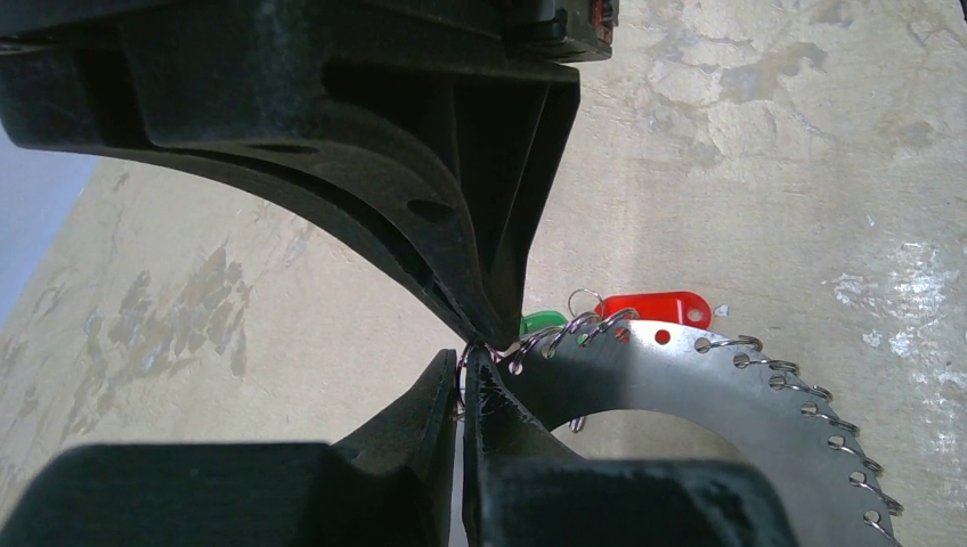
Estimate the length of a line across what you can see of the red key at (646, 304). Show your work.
Actual span ≈ 4.4 cm
Opposite edges: (605, 299), (710, 312)
Span in pixels = √((710 − 605)² + (312 − 299)²) = 106 px
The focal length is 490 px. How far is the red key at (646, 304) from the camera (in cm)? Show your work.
Distance = focal length × actual span ÷ span in pixels = 490 × 4.4 ÷ 106 = 20.3 cm
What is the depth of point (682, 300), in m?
0.208
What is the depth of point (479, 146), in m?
0.108
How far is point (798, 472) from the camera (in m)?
0.130
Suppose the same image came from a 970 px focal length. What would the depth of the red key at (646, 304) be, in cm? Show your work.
Distance = focal length × actual span ÷ span in pixels = 970 × 4.4 ÷ 106 = 40.3 cm
